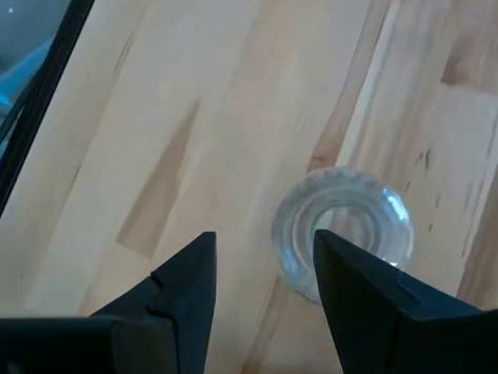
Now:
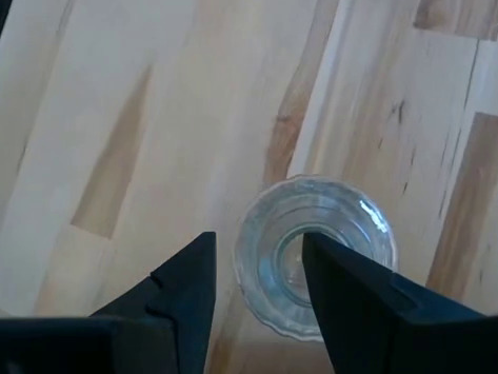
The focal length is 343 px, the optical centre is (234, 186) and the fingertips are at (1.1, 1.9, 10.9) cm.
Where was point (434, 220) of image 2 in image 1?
[457, 258]
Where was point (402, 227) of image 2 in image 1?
[426, 261]
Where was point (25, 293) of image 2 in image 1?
[69, 303]
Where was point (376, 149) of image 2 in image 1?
[404, 190]
